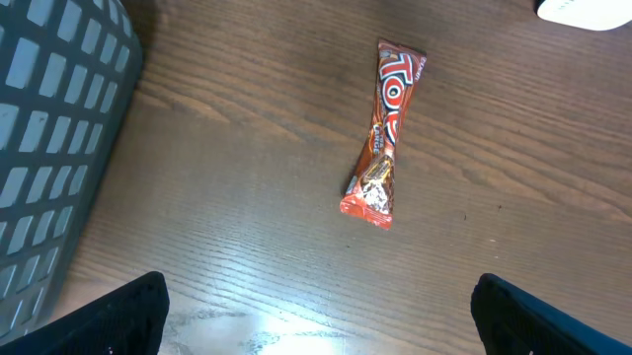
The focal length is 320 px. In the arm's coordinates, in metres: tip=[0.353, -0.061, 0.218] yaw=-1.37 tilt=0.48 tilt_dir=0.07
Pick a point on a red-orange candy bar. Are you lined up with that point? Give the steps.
Red-orange candy bar: pixel (367, 200)
Where the gripper would land: (301, 215)
Offset right in the picture ≈ 0.062 m
Offset up in the picture ≈ 0.016 m
Picture right, in the arm's axes = (cos(yaw), sin(yaw)) = (cos(-1.37), sin(-1.37)) = (0.199, -0.980)
Picture up, in the arm's axes = (-sin(yaw), cos(yaw)) = (0.980, 0.199)
Move = offset right × picture right + offset up × picture up = 0.062 × (0.199, -0.980) + 0.016 × (0.980, 0.199) = (0.028, -0.058) m
Goal = tip + move = (0.353, -0.061) + (0.028, -0.058) = (0.381, -0.119) m
Distance to move = √(0.028² + (-0.058)²) = 0.064 m
Lined up (within 0.02 m)? 0.064 ≥ 0.02, so no
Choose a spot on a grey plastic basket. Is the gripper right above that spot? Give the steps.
Grey plastic basket: pixel (69, 39)
Where the gripper would land: (301, 215)
Offset right in the picture ≈ -0.148 m
Offset up in the picture ≈ 0.120 m
Picture right, in the arm's axes = (cos(yaw), sin(yaw)) = (cos(-1.37), sin(-1.37)) = (0.199, -0.980)
Picture up, in the arm's axes = (-sin(yaw), cos(yaw)) = (0.980, 0.199)
Move = offset right × picture right + offset up × picture up = -0.148 × (0.199, -0.980) + 0.120 × (0.980, 0.199) = (0.088, 0.169) m
Goal = tip + move = (0.353, -0.061) + (0.088, 0.169) = (0.441, 0.108) m
Distance to move = √(0.088² + 0.169²) = 0.191 m
Lined up (within 0.02 m)? 0.191 ≥ 0.02, so no
